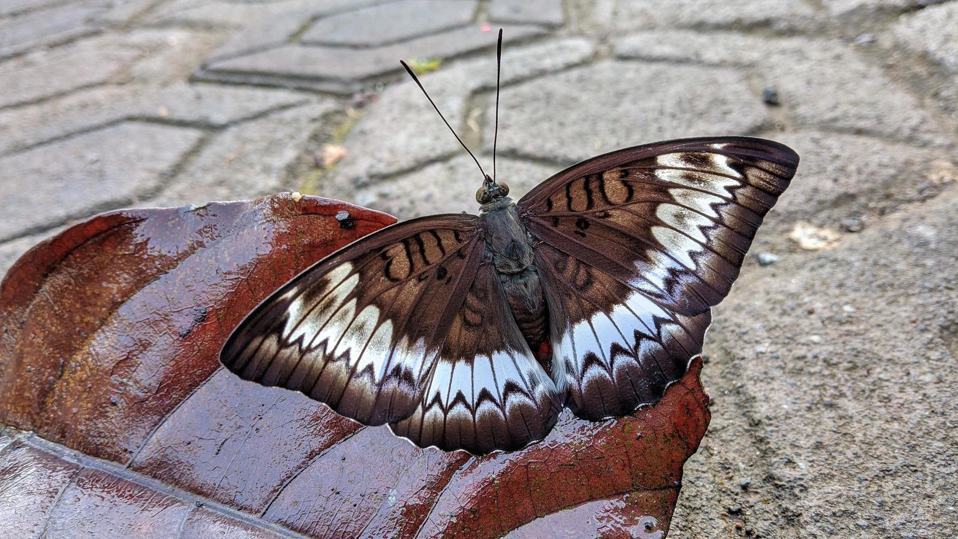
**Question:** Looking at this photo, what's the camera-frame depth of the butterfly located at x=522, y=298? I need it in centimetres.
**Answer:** approximately 10.9 cm

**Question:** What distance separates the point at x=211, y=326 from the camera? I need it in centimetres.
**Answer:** approximately 10.0 cm

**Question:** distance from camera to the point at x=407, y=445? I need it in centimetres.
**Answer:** approximately 9.5 cm

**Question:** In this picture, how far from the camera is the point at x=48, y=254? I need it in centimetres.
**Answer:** approximately 10.0 cm

